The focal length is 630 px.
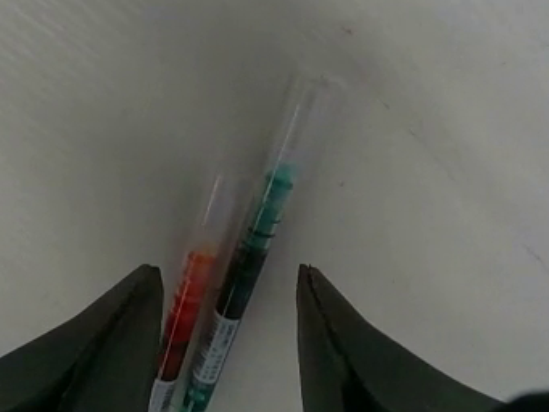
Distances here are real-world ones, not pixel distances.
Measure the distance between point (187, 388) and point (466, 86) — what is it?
140mm

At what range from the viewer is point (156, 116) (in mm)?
182

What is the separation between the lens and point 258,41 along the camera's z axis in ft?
0.563

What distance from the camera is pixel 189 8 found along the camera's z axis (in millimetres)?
168

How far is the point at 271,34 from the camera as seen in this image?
171 millimetres

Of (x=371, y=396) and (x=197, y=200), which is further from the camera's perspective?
(x=197, y=200)

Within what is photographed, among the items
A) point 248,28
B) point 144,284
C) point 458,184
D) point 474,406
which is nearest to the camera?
point 474,406

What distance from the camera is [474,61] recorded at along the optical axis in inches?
6.83

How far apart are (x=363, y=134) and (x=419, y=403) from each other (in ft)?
0.393

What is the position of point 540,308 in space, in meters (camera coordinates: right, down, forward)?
(0.088, 0.034, 0.211)

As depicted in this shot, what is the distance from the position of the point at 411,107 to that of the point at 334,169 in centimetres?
2.9

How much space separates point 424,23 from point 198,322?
0.118 metres

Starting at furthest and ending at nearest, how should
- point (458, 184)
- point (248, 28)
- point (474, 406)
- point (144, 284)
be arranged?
point (458, 184)
point (248, 28)
point (144, 284)
point (474, 406)

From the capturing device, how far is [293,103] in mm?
180

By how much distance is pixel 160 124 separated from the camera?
0.601ft

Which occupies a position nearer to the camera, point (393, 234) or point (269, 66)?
point (269, 66)

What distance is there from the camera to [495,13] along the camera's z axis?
0.550ft

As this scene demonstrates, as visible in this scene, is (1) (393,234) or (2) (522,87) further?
(1) (393,234)

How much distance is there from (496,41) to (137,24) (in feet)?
0.318

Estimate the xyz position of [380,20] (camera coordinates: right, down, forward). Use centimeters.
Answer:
(2.8, -4.9, 16.9)

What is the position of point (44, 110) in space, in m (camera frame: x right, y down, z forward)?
(-0.067, -0.028, 0.182)

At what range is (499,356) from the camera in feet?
0.725
